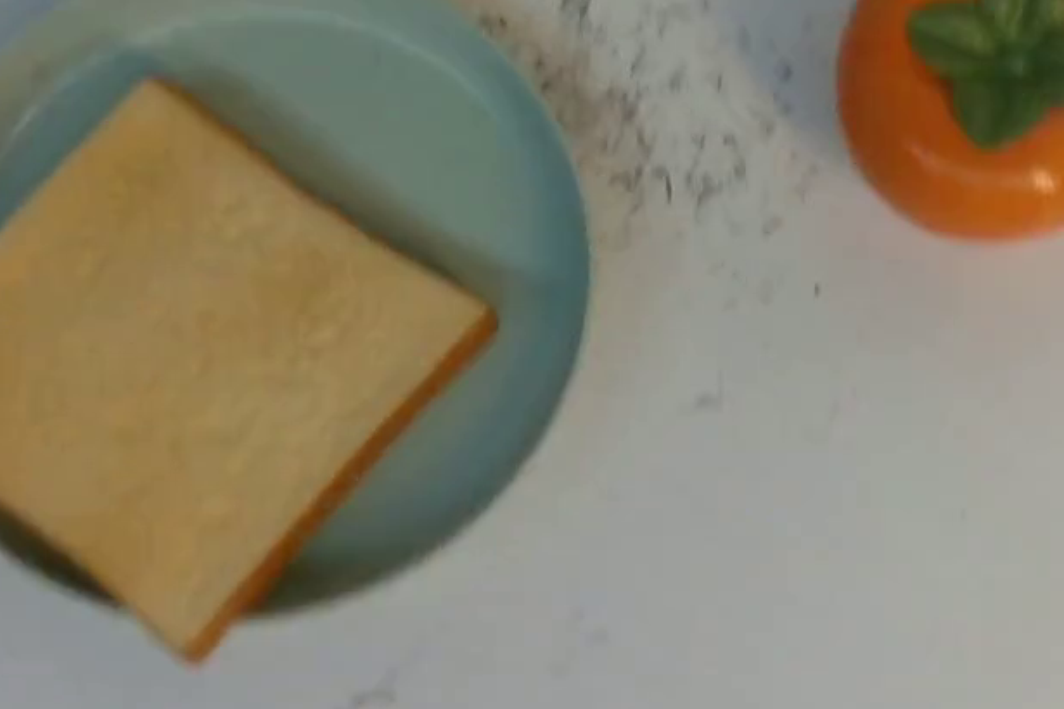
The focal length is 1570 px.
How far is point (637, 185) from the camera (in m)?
0.452
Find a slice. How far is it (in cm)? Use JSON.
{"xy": [179, 353], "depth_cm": 41.7}
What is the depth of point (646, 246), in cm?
44.8
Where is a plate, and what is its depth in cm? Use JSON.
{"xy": [348, 71], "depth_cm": 45.8}
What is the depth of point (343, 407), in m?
0.412
